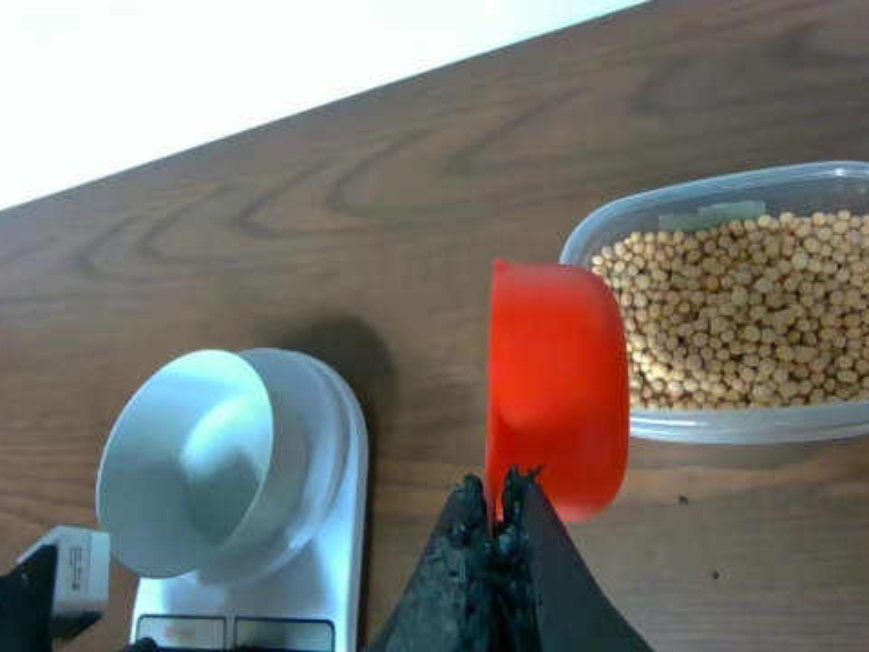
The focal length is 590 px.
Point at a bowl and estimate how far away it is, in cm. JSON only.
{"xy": [833, 187], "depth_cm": 25.9}
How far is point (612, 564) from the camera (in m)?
0.29
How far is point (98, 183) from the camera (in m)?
0.60
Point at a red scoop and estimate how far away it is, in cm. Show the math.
Position in the image: (560, 386)
Endpoints: (490, 389), (627, 392)
Size in pixels = √((627 − 490)² + (392 − 389)²) = 137 px
Physical size ≈ 2.7 cm
Depth = focal length × physical size / size in pixels = 590 × 2.7 / 137 = 11.6 cm
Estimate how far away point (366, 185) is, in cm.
45.7
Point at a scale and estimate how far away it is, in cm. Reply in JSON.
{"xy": [274, 598], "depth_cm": 32.7}
